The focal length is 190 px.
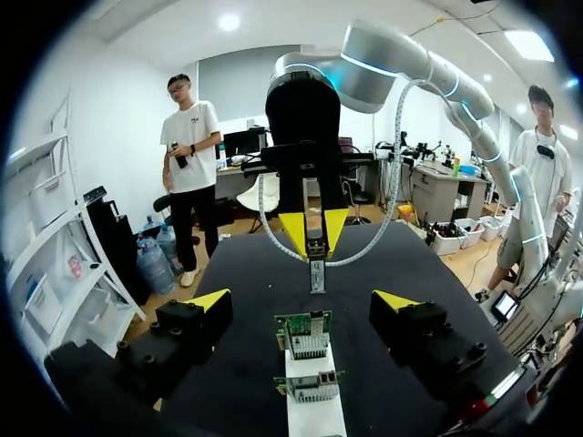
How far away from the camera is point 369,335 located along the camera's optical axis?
0.977 ft

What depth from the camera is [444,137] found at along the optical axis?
2.48 m

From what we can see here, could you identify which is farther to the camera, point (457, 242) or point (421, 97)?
point (421, 97)

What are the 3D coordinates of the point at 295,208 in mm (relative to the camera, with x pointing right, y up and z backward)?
(-5, 15, -191)

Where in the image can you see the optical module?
(316, 276)

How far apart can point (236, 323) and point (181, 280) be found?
143.9 centimetres

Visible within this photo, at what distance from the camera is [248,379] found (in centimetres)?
23.0

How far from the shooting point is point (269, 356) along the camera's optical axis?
27.3 centimetres

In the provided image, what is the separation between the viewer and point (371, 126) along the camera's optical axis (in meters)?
2.59

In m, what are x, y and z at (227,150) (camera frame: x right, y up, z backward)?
(-1.020, 1.007, -2.412)

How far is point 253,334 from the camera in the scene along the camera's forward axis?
31.6 centimetres

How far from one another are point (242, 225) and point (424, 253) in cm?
228.8

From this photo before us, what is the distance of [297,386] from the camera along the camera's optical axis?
14.3 cm

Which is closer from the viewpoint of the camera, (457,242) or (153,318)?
(153,318)

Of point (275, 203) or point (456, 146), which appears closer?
point (275, 203)

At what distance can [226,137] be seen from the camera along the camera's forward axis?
234.4 centimetres

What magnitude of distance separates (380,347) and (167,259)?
1.77m

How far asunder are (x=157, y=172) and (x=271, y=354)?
2.58m
